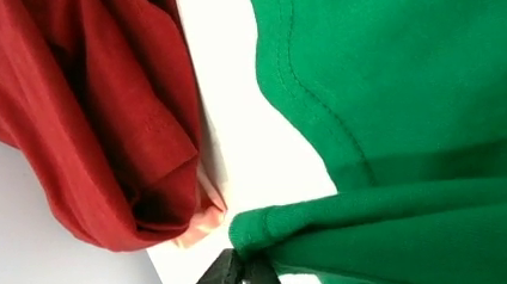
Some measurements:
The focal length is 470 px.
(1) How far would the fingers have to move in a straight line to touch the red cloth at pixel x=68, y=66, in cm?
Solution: ~14.2 cm
